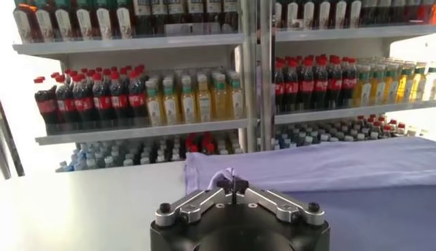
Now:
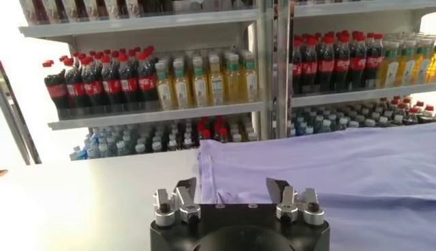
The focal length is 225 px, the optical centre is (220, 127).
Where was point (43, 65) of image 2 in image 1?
[35, 81]
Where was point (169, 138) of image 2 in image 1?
[158, 153]
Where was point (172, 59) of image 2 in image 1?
[161, 78]
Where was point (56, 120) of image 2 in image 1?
[44, 135]
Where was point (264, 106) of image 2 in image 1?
[250, 123]
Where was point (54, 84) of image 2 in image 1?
[44, 99]
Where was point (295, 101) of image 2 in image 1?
[279, 119]
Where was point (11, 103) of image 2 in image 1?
[0, 118]
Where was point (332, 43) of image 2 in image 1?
[311, 66]
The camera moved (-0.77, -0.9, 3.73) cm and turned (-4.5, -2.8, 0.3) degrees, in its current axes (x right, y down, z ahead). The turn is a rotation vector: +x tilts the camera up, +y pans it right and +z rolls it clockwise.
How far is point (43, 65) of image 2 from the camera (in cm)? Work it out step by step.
In image 1: (35, 81)
Lens distortion: small
With the camera's turn undone = (35, 81) rotated by (4.5, 2.8, -0.3) degrees = (49, 65)
Disparity in x = 49 - 43 = 6 px, too small to triangulate
Depth by eye: about 85.3 cm
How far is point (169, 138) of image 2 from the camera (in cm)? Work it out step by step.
In image 1: (158, 153)
Lens distortion: small
With the camera's turn undone = (158, 153) rotated by (4.5, 2.8, -0.3) degrees = (170, 135)
Disparity in y = 135 - 138 = -3 px, too small to triangulate
Depth by eye: about 106.1 cm
